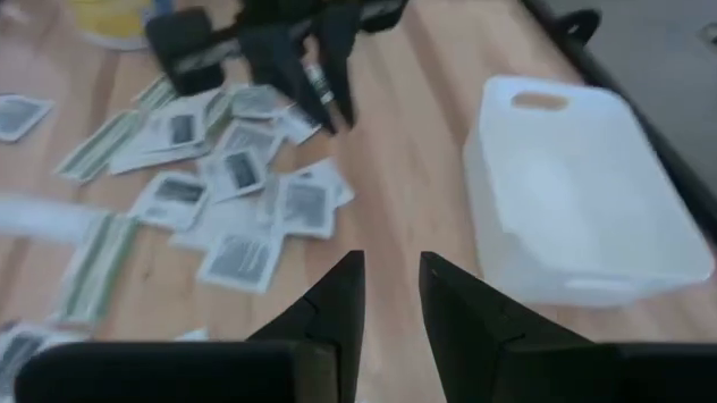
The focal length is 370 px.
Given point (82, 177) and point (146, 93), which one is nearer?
point (82, 177)

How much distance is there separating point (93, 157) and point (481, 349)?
371mm

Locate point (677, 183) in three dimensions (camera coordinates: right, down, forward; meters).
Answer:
(0.333, -0.019, 0.377)

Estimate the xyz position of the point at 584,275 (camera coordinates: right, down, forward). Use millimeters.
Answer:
(148, 48, 239)

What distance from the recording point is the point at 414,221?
330 mm

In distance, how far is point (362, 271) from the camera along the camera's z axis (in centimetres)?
9.7

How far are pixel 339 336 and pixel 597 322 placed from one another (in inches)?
12.35

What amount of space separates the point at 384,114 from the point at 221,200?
0.191m

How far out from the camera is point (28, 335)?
246 mm

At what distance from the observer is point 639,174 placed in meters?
0.309

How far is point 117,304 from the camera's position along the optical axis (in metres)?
0.263

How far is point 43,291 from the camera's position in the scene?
0.262 metres

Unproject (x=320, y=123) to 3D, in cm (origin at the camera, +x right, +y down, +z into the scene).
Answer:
(-2.6, -5.4, 25.6)

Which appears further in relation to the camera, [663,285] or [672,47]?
[672,47]

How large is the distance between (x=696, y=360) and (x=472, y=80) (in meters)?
0.464

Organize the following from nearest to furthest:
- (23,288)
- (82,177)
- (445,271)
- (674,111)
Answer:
1. (445,271)
2. (23,288)
3. (82,177)
4. (674,111)

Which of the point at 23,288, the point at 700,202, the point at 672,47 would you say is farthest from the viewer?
the point at 672,47

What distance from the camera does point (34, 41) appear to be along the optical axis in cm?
40.3

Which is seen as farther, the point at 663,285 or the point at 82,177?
the point at 82,177

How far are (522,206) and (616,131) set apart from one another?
11.0 cm

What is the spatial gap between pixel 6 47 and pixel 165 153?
0.758 feet

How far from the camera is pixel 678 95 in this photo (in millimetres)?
2211

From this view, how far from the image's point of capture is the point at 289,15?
0.246 meters
